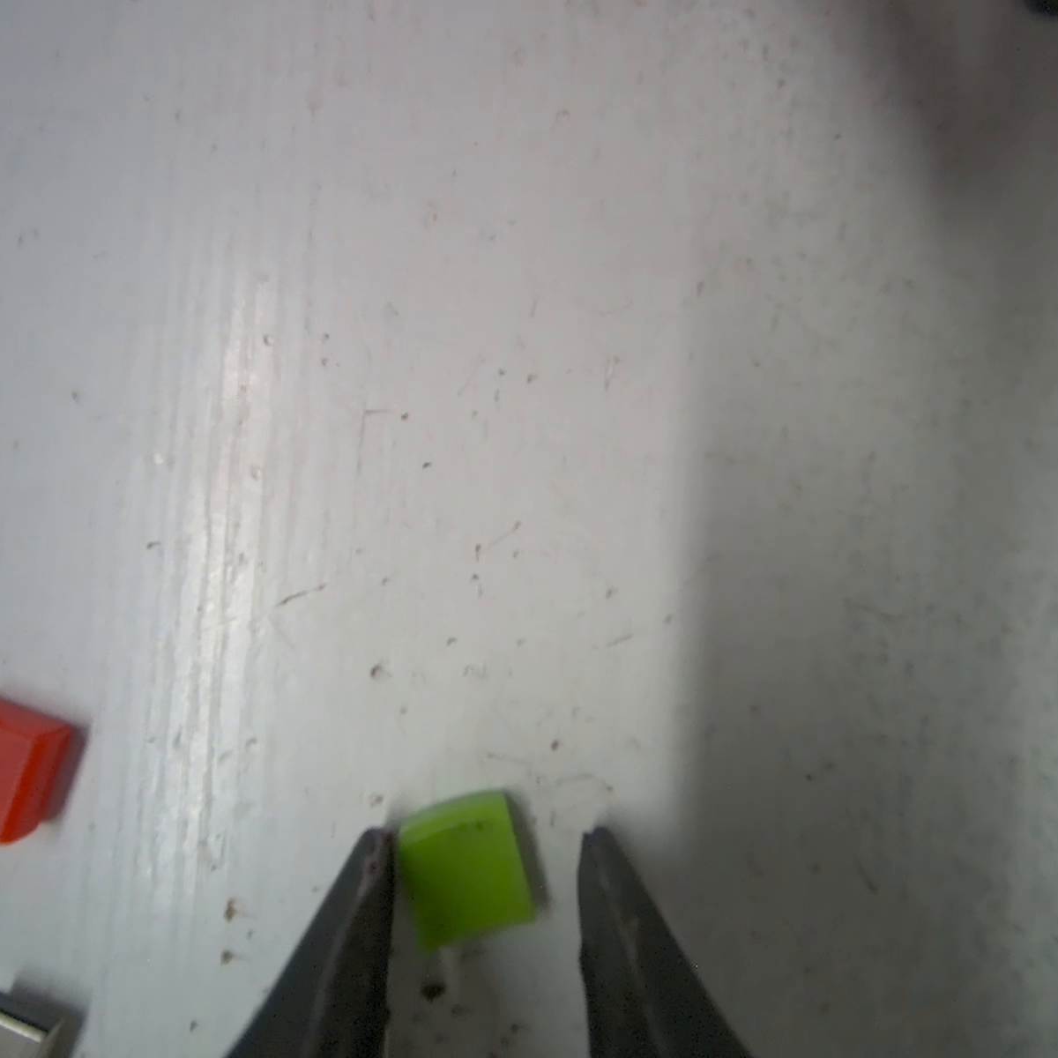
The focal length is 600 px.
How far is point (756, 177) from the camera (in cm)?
10.8
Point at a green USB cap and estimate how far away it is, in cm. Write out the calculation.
Position in the image: (460, 857)
Edges: (403, 884), (520, 853)
Apparent size = sqrt((520 - 403)^2 + (884 - 853)^2) = 121 px
True size: about 1.9 cm
Distance = focal length * true size / apparent size = 600 * 1.9 / 121 = 9.4 cm
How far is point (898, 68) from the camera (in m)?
0.110
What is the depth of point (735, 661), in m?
0.102
